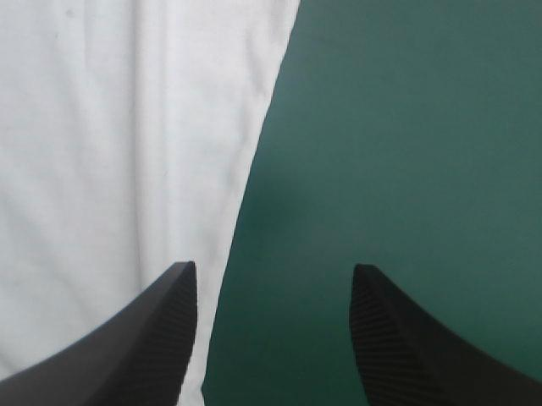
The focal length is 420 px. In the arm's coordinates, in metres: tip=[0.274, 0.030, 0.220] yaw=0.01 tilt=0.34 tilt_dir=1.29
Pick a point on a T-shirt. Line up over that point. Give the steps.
T-shirt: at (118, 151)
Where the gripper would land: (249, 226)
Gap right in the image ≈ -0.078 m
Gap up in the image ≈ 0.044 m
Image right, in the arm's axes = (cos(yaw), sin(yaw)) = (cos(0.01), sin(0.01)) = (1.000, 0.010)
Image up, in the arm's axes = (-sin(yaw), cos(yaw)) = (-0.010, 1.000)
Move = gap right × image right + gap up × image up = -0.078 × (1.000, 0.010) + 0.044 × (-0.010, 1.000) = (-0.078, 0.043) m
New position = tip + move = (0.274, 0.030) + (-0.078, 0.043) = (0.196, 0.073) m
Distance to move = √((-0.078)² + 0.043²) = 0.089 m
Lined up before moving (within 0.02 m)? 0.089 ≥ 0.02, so no
